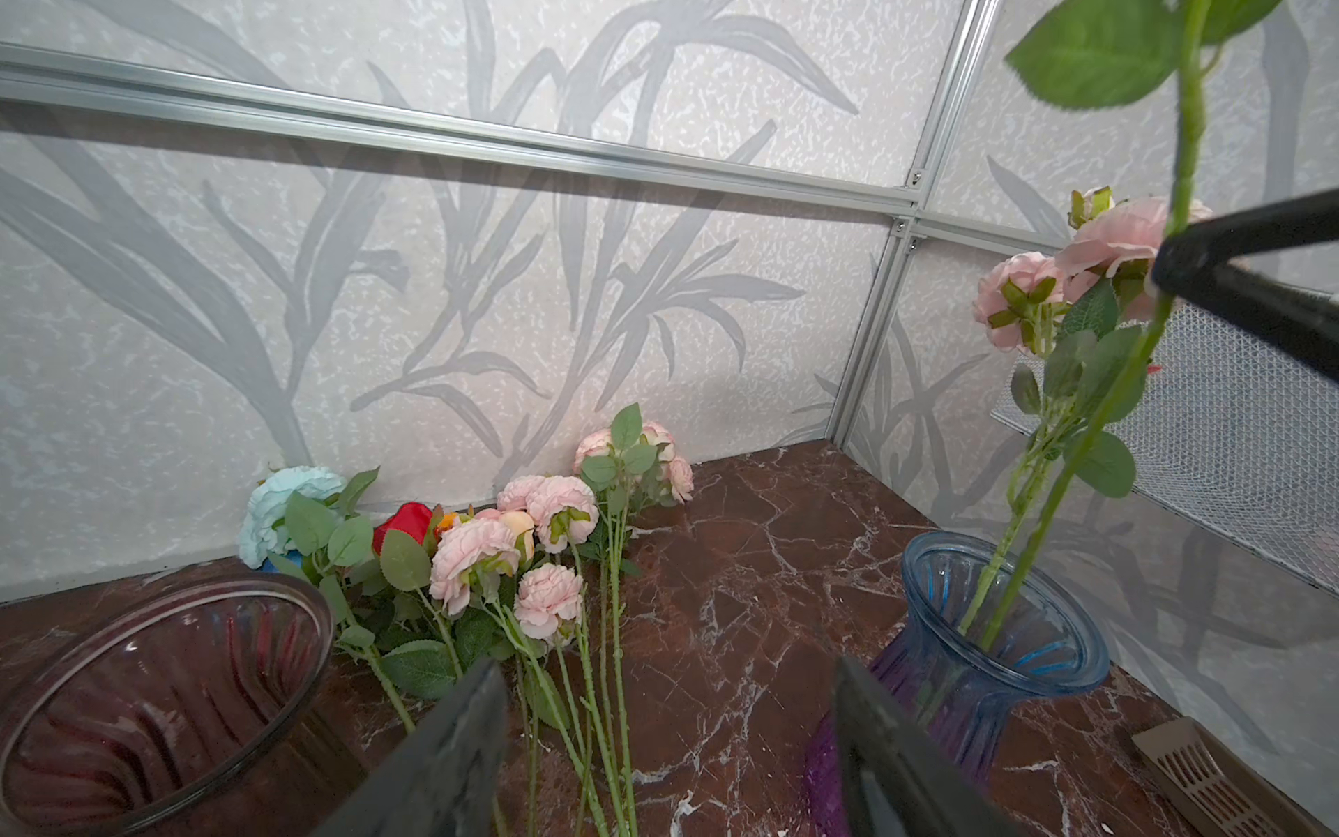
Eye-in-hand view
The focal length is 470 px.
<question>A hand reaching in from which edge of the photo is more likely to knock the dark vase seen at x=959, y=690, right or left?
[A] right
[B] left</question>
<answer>A</answer>
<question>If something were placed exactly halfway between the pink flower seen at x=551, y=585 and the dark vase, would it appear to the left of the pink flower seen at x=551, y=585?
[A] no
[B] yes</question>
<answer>A</answer>
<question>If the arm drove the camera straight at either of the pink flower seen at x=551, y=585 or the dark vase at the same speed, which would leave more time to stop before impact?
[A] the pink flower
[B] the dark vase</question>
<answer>A</answer>
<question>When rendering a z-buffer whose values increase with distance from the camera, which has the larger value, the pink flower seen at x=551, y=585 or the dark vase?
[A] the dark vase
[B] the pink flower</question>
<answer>B</answer>
